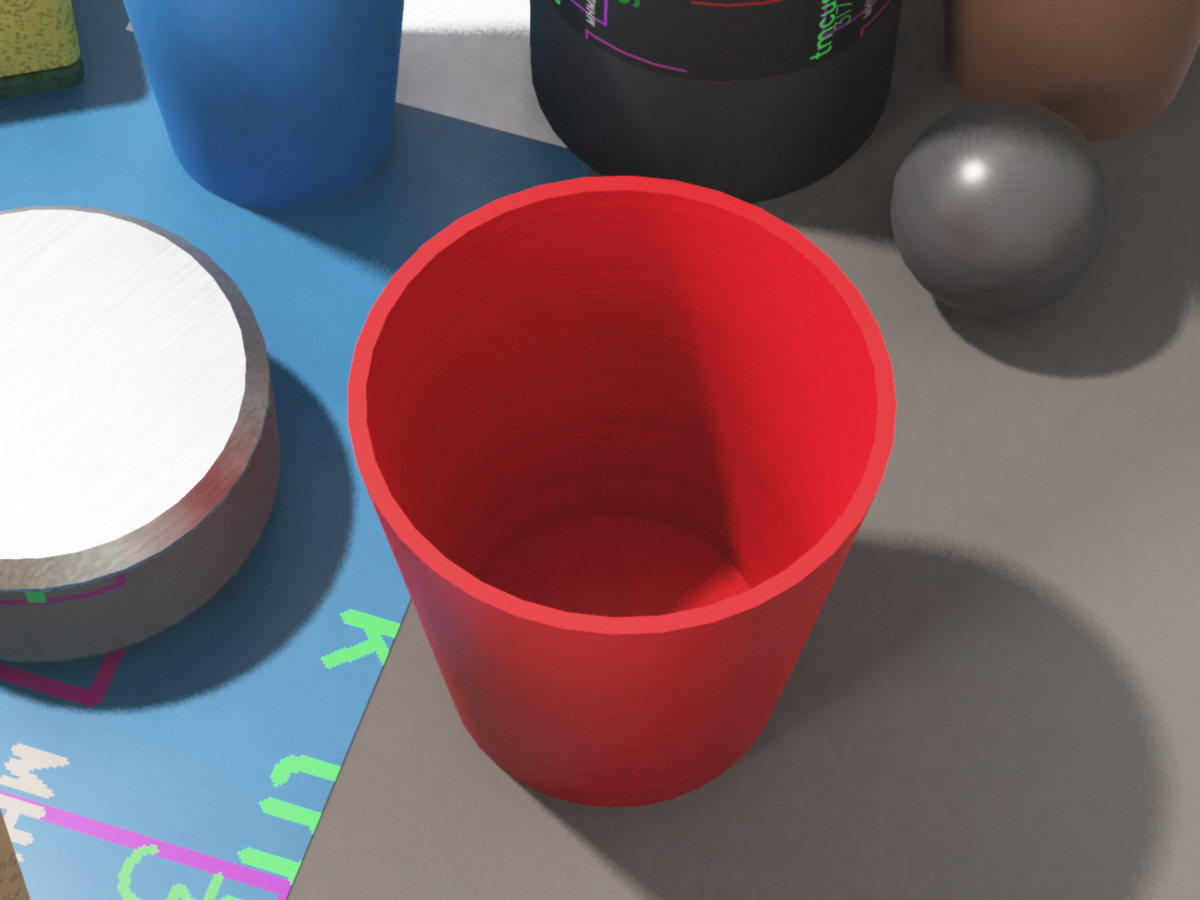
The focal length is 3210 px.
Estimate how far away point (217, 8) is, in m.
0.590
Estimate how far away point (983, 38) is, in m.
0.647
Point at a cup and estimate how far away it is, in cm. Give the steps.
Pixel: (619, 471)
Endpoints: (467, 730), (722, 193)
Span in pixels = sqrt((722 - 467)^2 + (730 - 193)^2) = 594 px
True span ≈ 10.9 cm
Depth = focal length * true span / span in pixels = 3210 * 10.9 / 594 = 58.9 cm
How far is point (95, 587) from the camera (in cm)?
57.2
